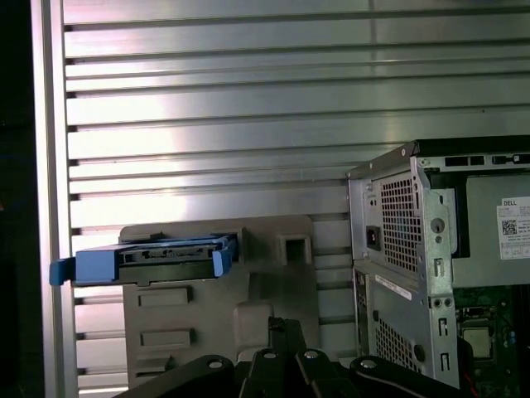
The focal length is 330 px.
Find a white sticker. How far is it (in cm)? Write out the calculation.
Position in the image: (513, 228)
Edges: (513, 197), (513, 259)
Span in the image = 259 - 197 = 62 px
Physical span: about 4.2 cm
Distance = focal length * physical span / span in the image = 330 * 4.2 / 62 = 22.4 cm
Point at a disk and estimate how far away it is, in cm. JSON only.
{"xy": [170, 258], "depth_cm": 22.3}
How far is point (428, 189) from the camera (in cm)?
21.0
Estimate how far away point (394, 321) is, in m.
0.264
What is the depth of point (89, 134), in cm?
37.9
